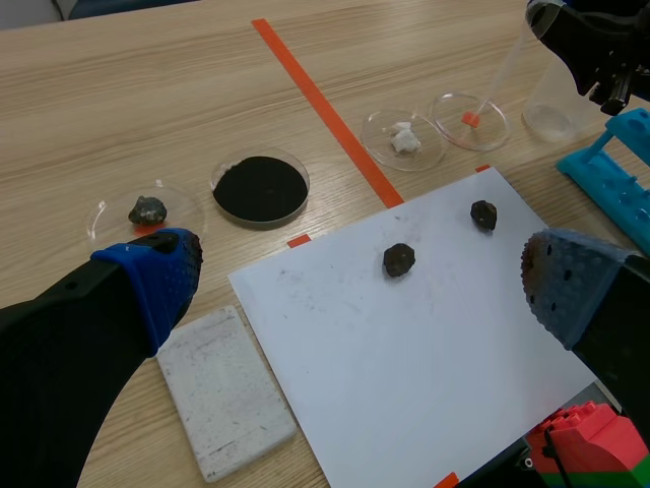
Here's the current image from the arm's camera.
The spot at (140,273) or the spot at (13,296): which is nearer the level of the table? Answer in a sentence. The one that's lower is the spot at (13,296).
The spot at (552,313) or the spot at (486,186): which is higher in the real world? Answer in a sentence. Of the spot at (552,313) and the spot at (486,186), the spot at (552,313) is higher.
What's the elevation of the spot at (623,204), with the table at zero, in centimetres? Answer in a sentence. Measured up from the table, the spot at (623,204) is at 1.7 centimeters.
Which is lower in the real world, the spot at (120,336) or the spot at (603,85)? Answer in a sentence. The one that's lower is the spot at (603,85).
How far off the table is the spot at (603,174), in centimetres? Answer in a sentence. The spot at (603,174) is 1.9 centimeters above the table.
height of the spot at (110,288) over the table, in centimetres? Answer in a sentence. The spot at (110,288) is 21.6 centimeters above the table.
